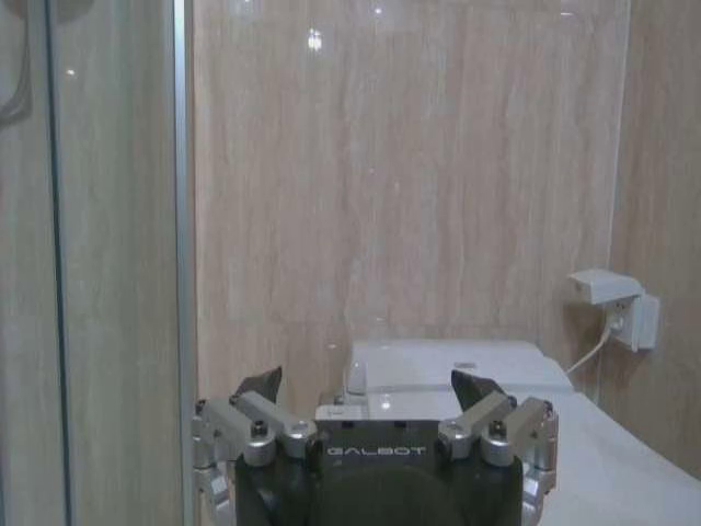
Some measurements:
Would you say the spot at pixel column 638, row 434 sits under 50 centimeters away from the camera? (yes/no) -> no
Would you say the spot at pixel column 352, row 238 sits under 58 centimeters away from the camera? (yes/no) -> no
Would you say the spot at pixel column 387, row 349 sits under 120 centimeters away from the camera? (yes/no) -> yes
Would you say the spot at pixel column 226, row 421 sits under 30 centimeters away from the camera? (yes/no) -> yes
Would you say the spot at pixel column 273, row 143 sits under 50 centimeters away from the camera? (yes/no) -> no
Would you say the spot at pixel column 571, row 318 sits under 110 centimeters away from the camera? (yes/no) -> yes
